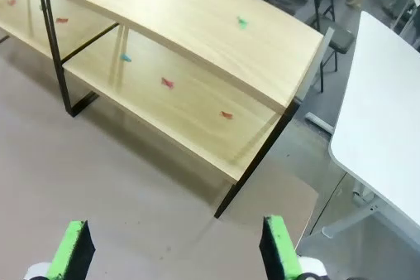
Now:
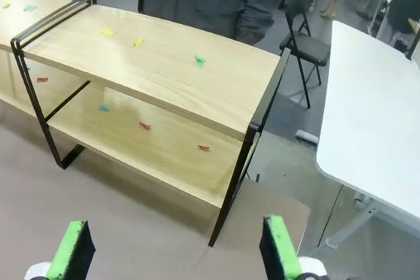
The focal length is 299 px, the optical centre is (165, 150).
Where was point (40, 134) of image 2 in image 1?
[52, 77]
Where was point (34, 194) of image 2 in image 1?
[38, 140]
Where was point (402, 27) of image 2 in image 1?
out of view
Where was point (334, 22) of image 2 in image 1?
[363, 13]
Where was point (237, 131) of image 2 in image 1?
[279, 103]
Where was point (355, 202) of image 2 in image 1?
[354, 195]
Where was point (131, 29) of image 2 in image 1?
out of view
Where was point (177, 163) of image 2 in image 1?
[198, 127]
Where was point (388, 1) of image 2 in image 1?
[417, 4]
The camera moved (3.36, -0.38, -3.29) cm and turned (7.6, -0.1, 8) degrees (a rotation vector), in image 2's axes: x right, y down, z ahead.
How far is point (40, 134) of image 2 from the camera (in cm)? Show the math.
Same point in image 1: (52, 77)
Lens distortion: too large to triangulate
Depth ~ 78.8 cm
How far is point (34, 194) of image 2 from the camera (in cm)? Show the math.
Same point in image 1: (38, 140)
Lens distortion: too large to triangulate
Depth ~ 66.9 cm
